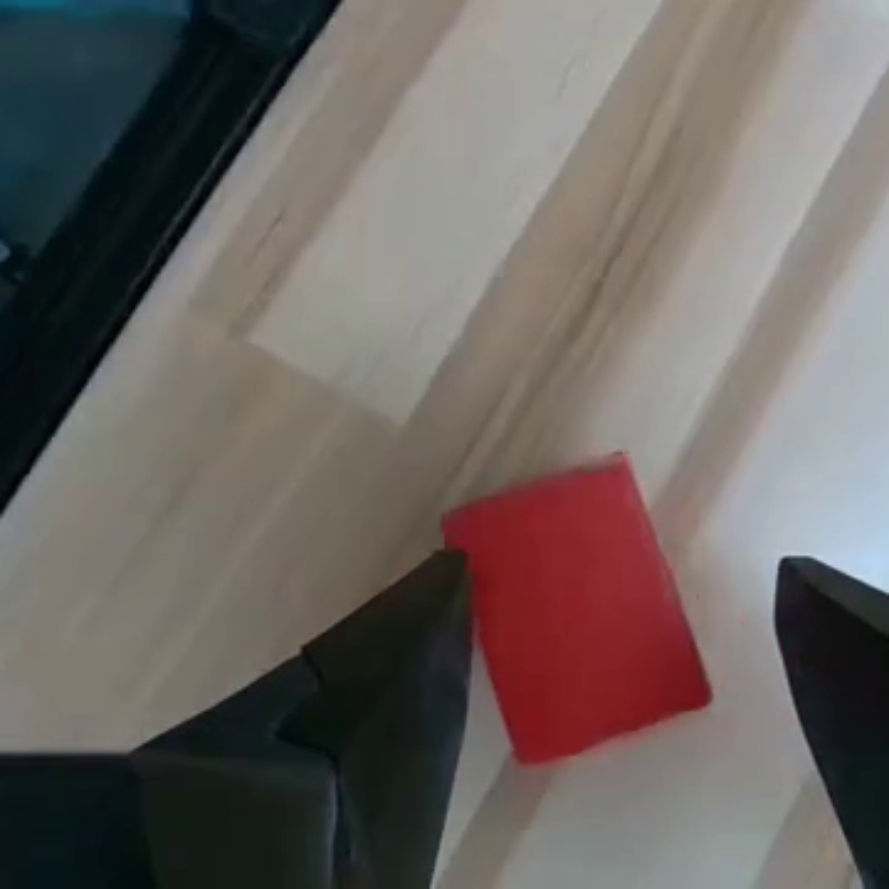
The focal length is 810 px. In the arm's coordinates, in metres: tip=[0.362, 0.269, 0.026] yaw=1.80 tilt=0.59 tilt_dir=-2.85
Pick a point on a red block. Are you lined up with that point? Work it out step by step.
Red block: pixel (576, 606)
Spot straight below the gripper: (627, 588)
Error right in the picture ≈ -0.008 m
Error up in the picture ≈ -0.002 m
Picture right, in the arm's axes = (cos(yaw), sin(yaw)) = (cos(1.80), sin(1.80)) = (-0.227, 0.974)
Picture up, in the arm's axes = (-sin(yaw), cos(yaw)) = (-0.974, -0.227)
Move = error right × picture right + error up × picture up = -0.008 × (-0.227, 0.974) + (-0.002) × (-0.974, -0.227) = (0.004, -0.007) m
New position = tip + move = (0.362, 0.269) + (0.004, -0.007) = (0.366, 0.262) m
Distance to move = √(0.004² + (-0.007)²) = 0.008 m
Lined up (within 0.02 m)? 0.008 < 0.02, so yes
